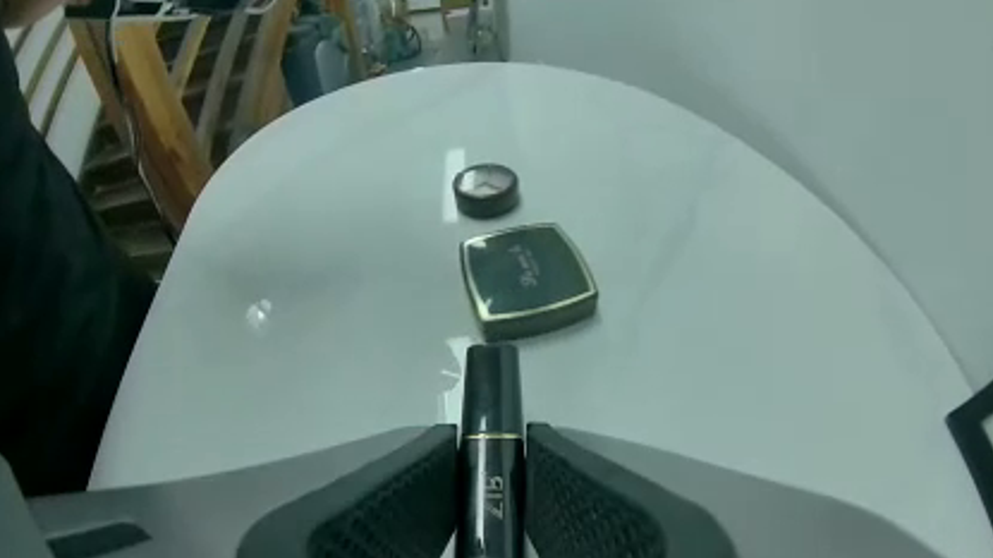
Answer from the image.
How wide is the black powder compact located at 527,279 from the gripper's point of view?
6.6 cm
